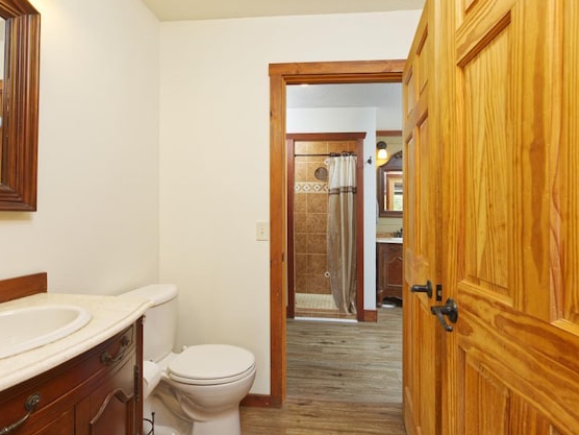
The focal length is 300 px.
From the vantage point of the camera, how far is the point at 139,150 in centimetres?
175

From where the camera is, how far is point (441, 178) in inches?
35.3

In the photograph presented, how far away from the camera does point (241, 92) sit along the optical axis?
1.88 meters

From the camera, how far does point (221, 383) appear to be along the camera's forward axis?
140 centimetres

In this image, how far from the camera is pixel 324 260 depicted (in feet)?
12.4

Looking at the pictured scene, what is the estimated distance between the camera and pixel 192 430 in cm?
153

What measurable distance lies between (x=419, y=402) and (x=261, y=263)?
1.09 m

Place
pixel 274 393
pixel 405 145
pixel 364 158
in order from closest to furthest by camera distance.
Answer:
pixel 405 145, pixel 274 393, pixel 364 158

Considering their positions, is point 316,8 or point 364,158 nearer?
point 316,8

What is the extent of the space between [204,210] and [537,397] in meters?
1.76

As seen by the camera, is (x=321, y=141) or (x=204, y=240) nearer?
(x=204, y=240)

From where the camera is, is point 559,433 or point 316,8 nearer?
point 559,433

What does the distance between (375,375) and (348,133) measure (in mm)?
2365

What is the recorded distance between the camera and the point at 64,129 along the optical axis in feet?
4.20

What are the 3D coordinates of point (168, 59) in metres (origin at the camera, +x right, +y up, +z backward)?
(-0.77, 1.00, -1.94)

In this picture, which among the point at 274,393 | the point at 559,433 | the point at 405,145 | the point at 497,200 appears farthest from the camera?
the point at 274,393

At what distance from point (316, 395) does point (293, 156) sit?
2405mm

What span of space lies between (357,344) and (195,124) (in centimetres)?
228

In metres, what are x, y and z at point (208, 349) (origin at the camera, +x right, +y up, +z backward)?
(-0.44, -0.73, -1.66)

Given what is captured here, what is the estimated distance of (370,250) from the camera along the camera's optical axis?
3250 mm

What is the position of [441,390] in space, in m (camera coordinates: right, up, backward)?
(0.50, -0.57, -0.97)

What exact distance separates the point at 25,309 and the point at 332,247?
2.91m

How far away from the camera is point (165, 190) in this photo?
196cm
